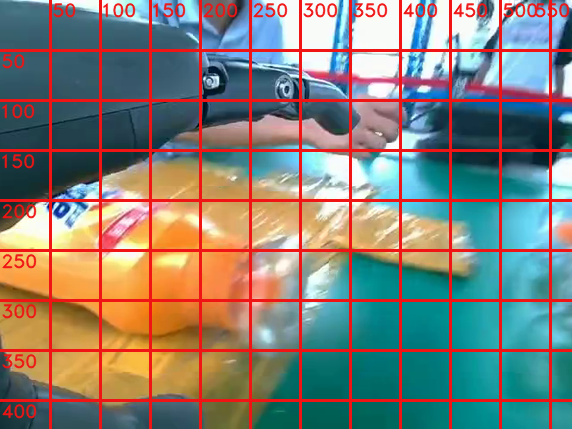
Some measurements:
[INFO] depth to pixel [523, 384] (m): 0.237
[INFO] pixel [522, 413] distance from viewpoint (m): 0.217
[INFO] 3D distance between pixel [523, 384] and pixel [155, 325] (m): 0.222
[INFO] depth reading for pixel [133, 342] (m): 0.228
